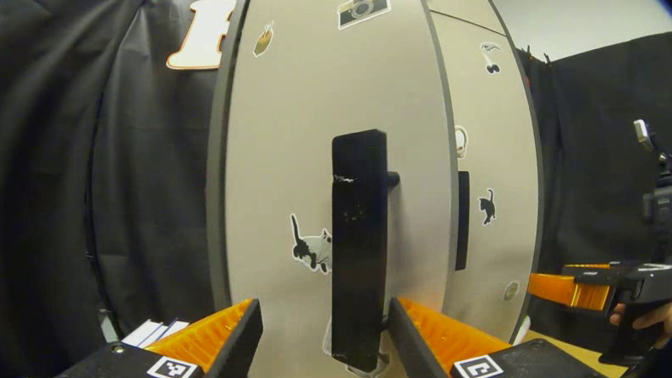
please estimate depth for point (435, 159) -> 13.7 centimetres
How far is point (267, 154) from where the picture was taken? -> 23.7 centimetres
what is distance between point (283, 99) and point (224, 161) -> 11.4 centimetres
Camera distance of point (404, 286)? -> 14.4 centimetres
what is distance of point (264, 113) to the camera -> 24.5 centimetres
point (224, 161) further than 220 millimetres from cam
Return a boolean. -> True
